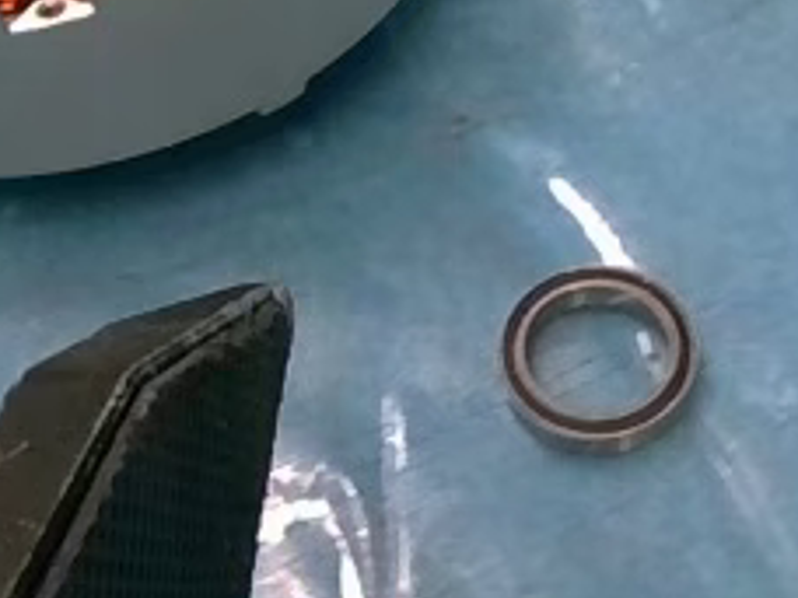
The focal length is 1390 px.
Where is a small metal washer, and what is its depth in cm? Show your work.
Position in the image: (593, 288)
Endpoints: (502, 360), (698, 360)
Span in the image = 698 − 502 = 196 px
True span ≈ 2.0 cm
Distance = focal length × true span ÷ span in the image = 1390 × 2.0 ÷ 196 = 14.2 cm
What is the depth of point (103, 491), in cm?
7.0
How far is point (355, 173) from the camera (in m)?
0.160
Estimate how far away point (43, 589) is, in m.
0.064
